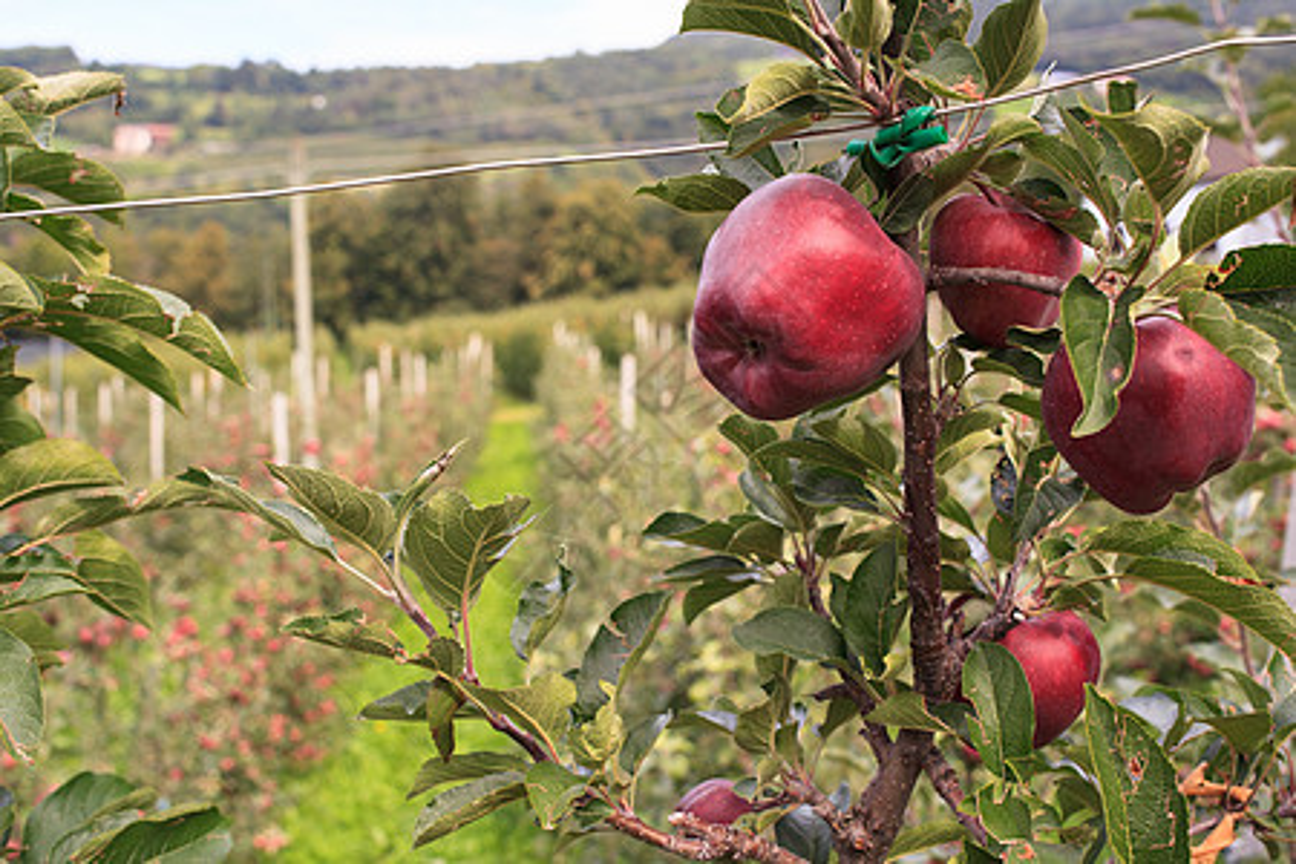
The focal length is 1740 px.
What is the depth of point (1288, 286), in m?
0.553
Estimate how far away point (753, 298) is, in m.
0.568
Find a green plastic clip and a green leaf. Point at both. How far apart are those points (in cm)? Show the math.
Green plastic clip: pixel (902, 139), depth ≈ 58.0 cm
Green leaf: pixel (145, 318), depth ≈ 69.2 cm
Offset across the image ≈ 28.9 cm
Depth offset = 69.2 - 58.0 = 11.2 cm
Total distance = √(offset across the image² + depth offset²) = √(28.9² + 11.2²) = 31.0 cm
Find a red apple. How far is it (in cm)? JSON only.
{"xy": [802, 300], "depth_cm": 56.6}
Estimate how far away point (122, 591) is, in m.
0.773
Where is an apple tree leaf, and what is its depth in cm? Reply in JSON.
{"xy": [1098, 349], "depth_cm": 53.5}
